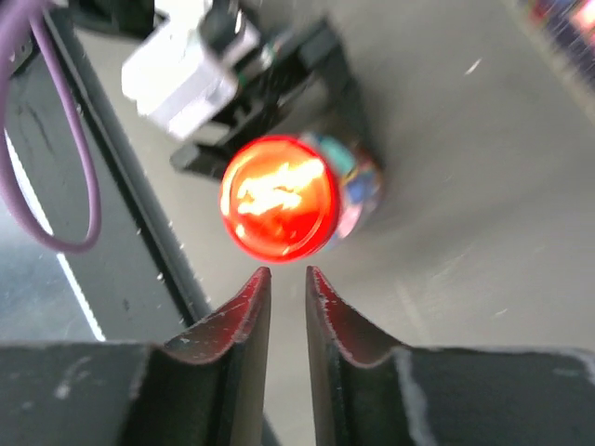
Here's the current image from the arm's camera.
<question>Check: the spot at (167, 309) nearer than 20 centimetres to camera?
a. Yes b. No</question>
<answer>b</answer>
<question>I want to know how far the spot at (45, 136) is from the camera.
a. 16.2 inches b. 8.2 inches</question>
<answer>a</answer>
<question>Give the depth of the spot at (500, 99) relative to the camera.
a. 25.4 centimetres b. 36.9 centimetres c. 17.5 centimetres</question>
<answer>a</answer>
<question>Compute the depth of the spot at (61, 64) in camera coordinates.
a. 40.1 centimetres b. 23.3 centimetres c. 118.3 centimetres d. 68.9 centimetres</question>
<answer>a</answer>
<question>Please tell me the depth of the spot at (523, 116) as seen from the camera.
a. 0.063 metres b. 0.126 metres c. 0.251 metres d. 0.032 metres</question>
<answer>c</answer>
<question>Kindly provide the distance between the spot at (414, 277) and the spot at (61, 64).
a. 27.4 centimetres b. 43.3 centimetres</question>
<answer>b</answer>
